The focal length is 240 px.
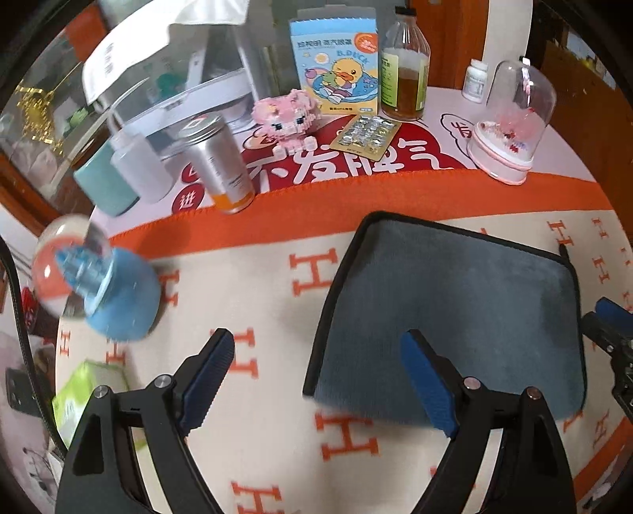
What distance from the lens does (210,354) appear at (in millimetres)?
86

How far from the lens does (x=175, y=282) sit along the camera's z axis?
243mm

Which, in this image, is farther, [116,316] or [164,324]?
[164,324]

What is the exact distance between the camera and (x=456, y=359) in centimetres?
16.4

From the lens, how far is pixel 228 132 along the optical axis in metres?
0.203

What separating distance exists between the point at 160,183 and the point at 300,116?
0.230 m

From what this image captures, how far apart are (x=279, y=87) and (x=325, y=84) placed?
0.173m

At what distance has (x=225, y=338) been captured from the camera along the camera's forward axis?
10.0 cm

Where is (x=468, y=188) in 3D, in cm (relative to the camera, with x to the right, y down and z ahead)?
(19.4, -10.0, 25.1)

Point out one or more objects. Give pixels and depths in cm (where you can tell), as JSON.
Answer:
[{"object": "bottle", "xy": [403, 67], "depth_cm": 23.9}, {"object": "duck box", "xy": [336, 67], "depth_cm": 26.8}, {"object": "pink brick pig", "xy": [286, 118], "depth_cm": 26.2}, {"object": "blue snow globe", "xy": [94, 276]}, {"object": "grey-blue towel", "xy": [454, 300], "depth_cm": 18.8}, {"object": "pill blister", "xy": [365, 132], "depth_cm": 30.8}]

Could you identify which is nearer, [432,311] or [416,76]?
[432,311]

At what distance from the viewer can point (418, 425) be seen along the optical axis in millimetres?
155

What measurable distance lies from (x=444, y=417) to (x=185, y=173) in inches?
16.65

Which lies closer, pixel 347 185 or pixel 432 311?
pixel 432 311

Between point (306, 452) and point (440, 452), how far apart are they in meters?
0.114

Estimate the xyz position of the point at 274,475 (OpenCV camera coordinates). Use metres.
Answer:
(-0.035, 0.177, 0.150)

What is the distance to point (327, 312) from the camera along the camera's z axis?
0.188 meters

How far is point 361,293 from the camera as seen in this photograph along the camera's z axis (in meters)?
0.198
